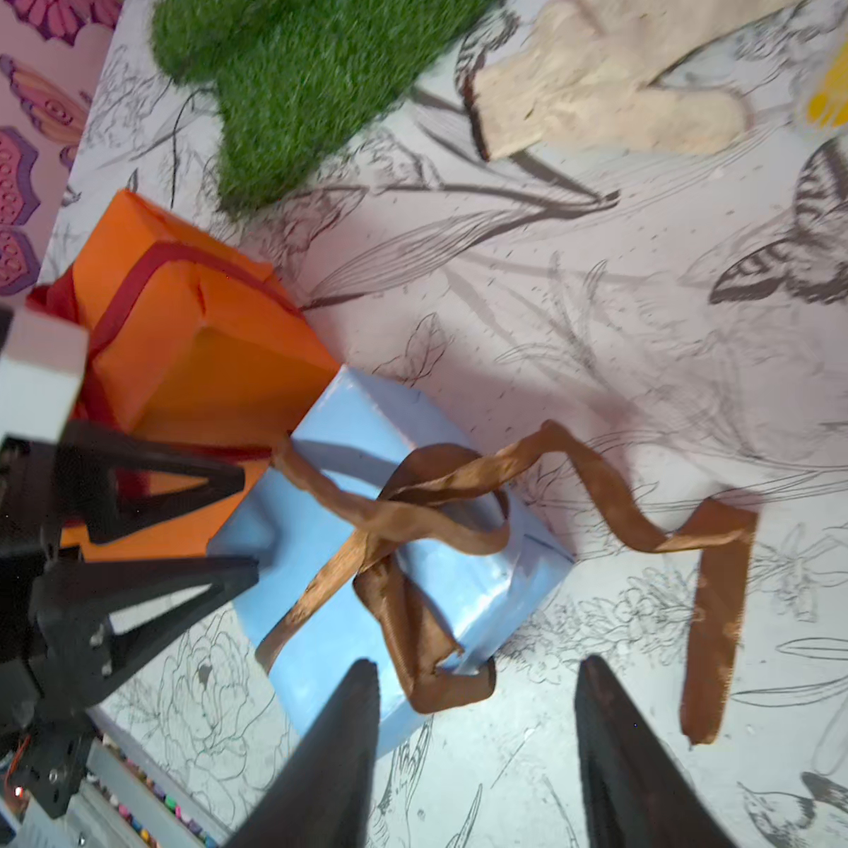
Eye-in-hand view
**Question:** remaining TCP advance to the orange gift box located at (191, 330) in cm?
**Answer:** 17

**Question:** Please state the horizontal and vertical adjustment that aligns the gripper's axis with the orange gift box located at (191, 330). Use cm.
**Answer:** 15 left, then 1 up

